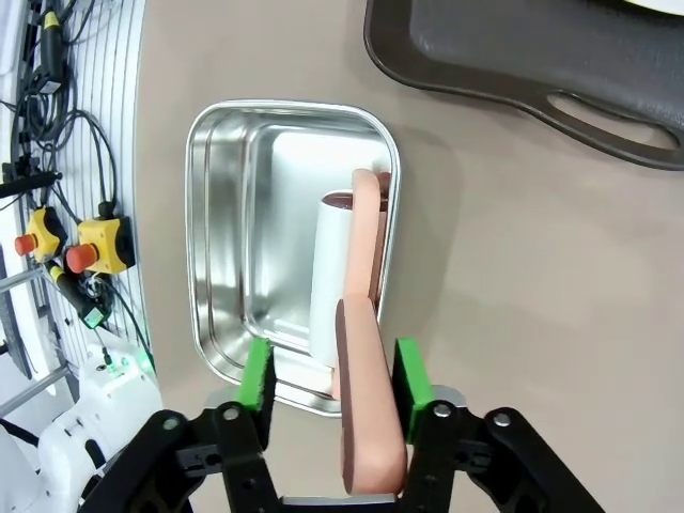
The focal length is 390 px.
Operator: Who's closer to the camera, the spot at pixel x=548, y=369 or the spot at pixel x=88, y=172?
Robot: spot at pixel x=548, y=369
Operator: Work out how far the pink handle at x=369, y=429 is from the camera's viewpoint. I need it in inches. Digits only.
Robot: 4.2
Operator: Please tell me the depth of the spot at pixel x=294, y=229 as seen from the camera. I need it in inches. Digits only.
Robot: 10.5
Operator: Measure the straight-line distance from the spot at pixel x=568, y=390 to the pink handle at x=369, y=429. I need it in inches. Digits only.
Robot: 7.8
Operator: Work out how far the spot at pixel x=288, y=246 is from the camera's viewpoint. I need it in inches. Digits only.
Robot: 10.7
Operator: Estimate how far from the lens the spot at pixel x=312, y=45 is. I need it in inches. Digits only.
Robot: 8.8
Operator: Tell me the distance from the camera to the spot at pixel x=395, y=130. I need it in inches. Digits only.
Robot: 8.8
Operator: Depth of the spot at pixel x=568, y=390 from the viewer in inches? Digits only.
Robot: 9.0
